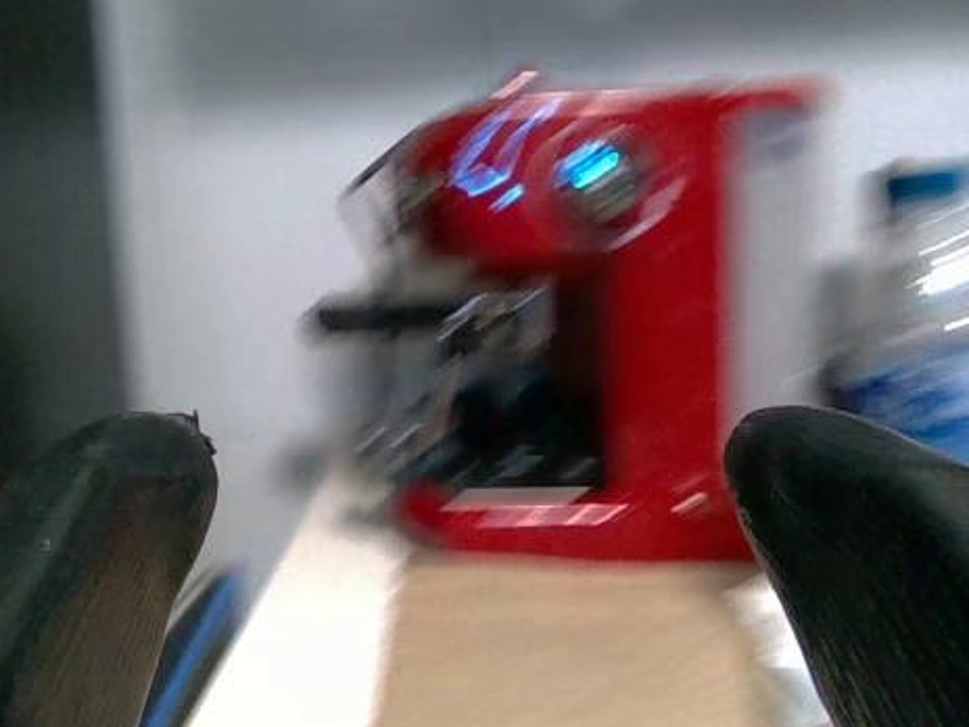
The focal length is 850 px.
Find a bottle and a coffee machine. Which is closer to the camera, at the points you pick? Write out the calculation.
Bottle: at (955, 366), depth: about 31.0 cm
Coffee machine: at (644, 245), depth: about 47.7 cm
Compare the depths: 31.0 < 47.7
Answer: bottle
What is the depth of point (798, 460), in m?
0.086
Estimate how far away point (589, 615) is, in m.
0.432
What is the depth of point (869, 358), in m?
0.327
